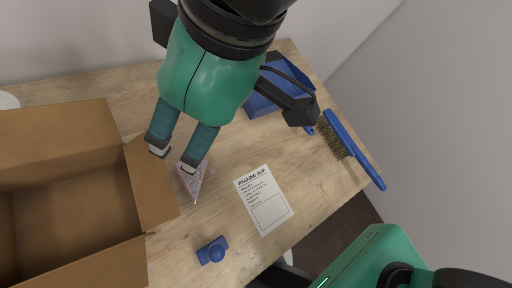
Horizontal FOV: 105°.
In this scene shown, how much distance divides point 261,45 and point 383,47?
1.346m

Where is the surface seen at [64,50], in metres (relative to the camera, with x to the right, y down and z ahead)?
(-0.397, -0.194, 0.409)

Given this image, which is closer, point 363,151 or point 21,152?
point 21,152

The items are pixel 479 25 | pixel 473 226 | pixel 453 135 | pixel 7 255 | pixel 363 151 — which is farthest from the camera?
pixel 473 226

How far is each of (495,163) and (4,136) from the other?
161.7cm

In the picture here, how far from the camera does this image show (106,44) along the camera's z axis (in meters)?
0.442

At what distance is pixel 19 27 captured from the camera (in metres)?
0.341

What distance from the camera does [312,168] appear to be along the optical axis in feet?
1.896

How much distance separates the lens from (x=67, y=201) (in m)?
0.369

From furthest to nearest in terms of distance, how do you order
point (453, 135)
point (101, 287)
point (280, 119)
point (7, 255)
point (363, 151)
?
point (453, 135), point (363, 151), point (280, 119), point (7, 255), point (101, 287)

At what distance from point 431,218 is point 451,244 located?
0.176 m

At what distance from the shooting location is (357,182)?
61.3 cm

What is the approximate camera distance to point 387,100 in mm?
1220

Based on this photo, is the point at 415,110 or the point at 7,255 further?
the point at 415,110

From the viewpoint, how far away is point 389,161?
135.3 centimetres

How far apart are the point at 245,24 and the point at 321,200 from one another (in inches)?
21.05

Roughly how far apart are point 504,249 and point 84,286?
173.5 centimetres

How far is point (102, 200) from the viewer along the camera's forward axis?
386 millimetres

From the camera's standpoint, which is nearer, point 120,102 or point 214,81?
point 214,81

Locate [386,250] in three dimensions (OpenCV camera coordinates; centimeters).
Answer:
(24.3, 19.8, 36.8)

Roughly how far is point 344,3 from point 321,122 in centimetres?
50.4

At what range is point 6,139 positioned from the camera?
26.1 centimetres

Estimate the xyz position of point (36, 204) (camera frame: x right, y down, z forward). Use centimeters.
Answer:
(-39.3, 10.8, 35.3)
